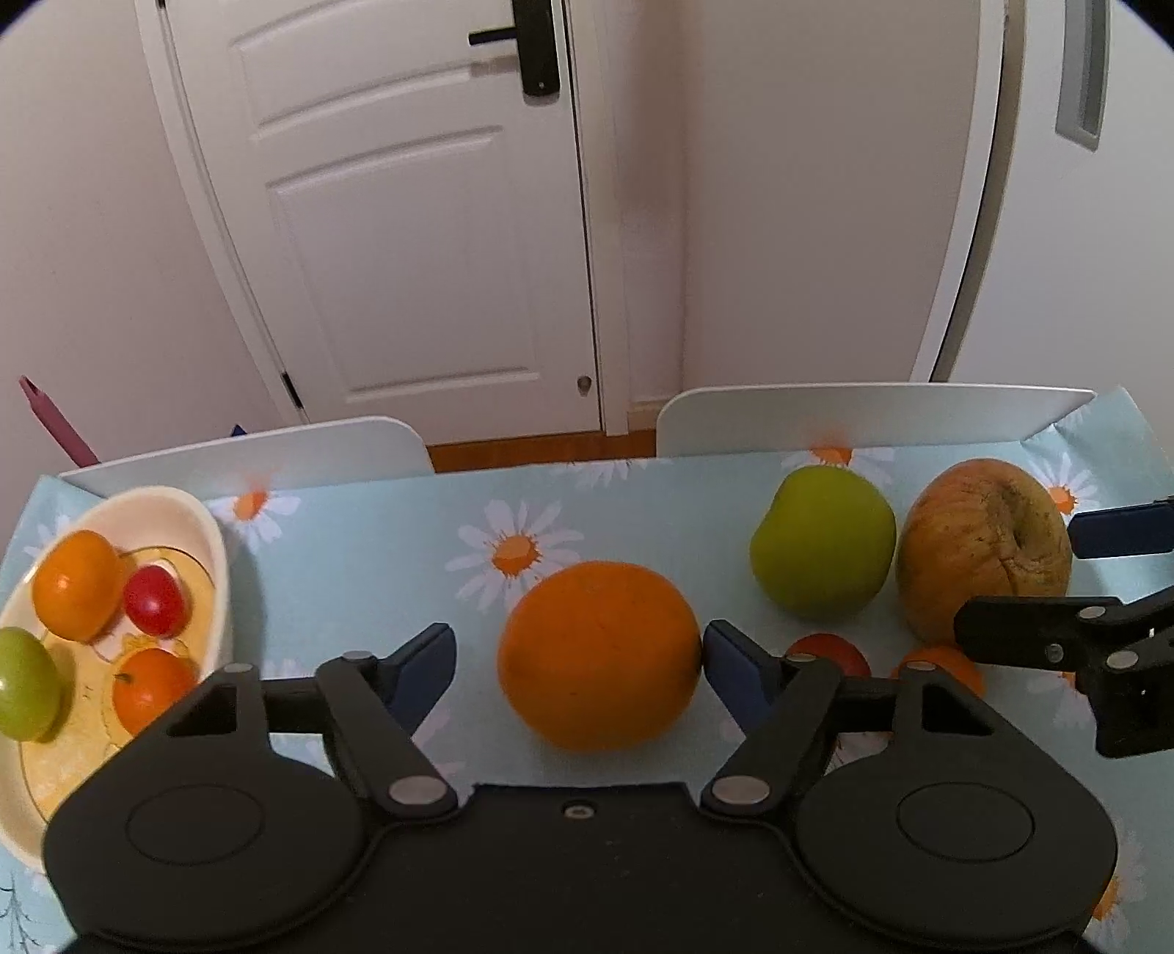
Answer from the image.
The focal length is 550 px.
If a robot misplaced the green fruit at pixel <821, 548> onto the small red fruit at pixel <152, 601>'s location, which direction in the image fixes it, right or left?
right

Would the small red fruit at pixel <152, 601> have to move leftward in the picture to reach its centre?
no

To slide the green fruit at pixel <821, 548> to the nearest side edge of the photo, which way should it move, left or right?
right

